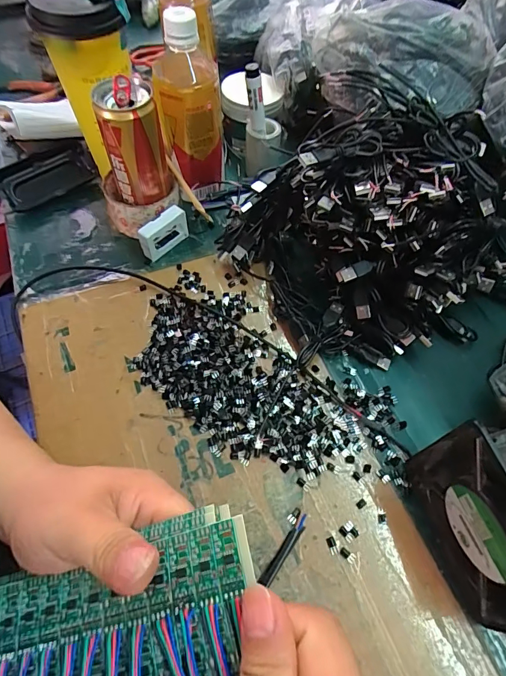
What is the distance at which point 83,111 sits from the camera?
426 mm

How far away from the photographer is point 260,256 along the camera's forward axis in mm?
440

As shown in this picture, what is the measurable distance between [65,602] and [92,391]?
190mm

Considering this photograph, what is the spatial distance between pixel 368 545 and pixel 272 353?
17.8 centimetres

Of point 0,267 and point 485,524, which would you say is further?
point 0,267

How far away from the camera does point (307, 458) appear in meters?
0.335

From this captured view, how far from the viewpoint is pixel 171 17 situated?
349mm

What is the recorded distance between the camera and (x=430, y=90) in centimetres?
42.5

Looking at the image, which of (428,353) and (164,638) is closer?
(164,638)

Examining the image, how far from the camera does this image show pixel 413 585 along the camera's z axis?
29.3cm

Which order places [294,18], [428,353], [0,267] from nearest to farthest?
[428,353], [294,18], [0,267]

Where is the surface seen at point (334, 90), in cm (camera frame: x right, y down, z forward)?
(10.1, -30.5, 47.7)

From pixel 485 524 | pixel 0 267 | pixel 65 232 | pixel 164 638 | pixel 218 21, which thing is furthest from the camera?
pixel 0 267

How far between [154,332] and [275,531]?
209 mm

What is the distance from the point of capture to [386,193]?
1.045 ft

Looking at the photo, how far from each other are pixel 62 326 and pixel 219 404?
18.0 cm

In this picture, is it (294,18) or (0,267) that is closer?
(294,18)

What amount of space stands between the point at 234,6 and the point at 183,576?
0.765 metres

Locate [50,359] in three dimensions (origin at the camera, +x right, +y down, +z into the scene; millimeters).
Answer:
(-191, 20, 379)

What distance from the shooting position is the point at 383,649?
0.274 meters

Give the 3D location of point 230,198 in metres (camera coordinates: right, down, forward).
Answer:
(-0.028, -0.175, 0.491)

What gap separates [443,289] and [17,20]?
806 mm

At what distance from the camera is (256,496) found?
324 mm
